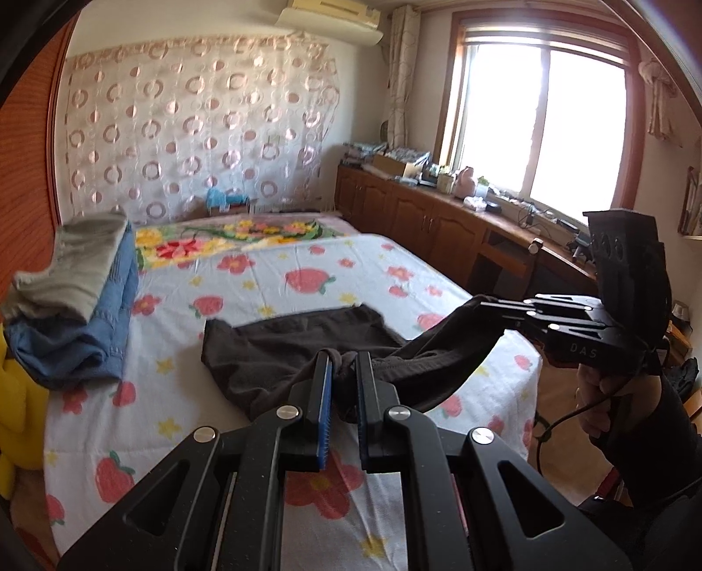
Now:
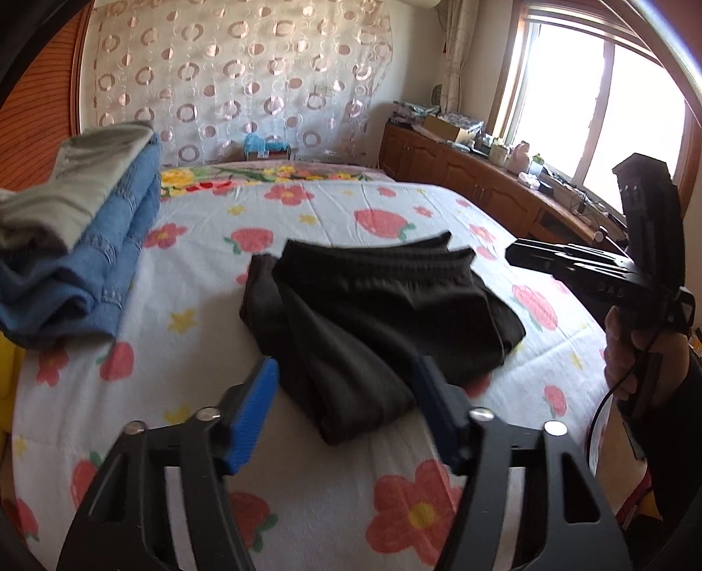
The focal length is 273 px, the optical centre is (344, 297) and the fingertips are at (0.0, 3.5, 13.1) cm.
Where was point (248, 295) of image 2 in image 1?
[205, 348]
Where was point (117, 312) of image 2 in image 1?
[120, 362]
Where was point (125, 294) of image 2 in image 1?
[124, 349]
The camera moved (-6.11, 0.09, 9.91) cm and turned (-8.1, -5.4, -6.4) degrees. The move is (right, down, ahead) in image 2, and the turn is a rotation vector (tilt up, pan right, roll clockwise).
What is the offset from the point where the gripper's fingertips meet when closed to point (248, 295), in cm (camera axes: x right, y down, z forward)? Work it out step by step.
Same point in image 1: (205, 348)
Lens distortion: too large to triangulate
Depth by eye ≈ 18.6 cm
Right of the camera ≈ -6.8 cm
Down from the camera ≈ -0.1 cm
From the fingertips = (right, down, depth) - fingertips = (-6.8, -0.1, 18.6) - (0.0, 3.5, 13.1) = (-6.8, -3.6, 5.5) cm
Is that point where the fingertips would close? no
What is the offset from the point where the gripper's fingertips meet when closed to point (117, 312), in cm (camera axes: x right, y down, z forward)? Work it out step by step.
Same point in image 1: (120, 362)
Lens distortion: too large to triangulate
Depth by eye ≈ 15.9 cm
Right of the camera ≈ -17.8 cm
Down from the camera ≈ 1.2 cm
From the fingertips = (right, down, depth) - fingertips = (-17.8, 1.2, 15.9) - (0.0, 3.5, 13.1) = (-17.8, -2.3, 2.8) cm
Is that point where the fingertips would close? no
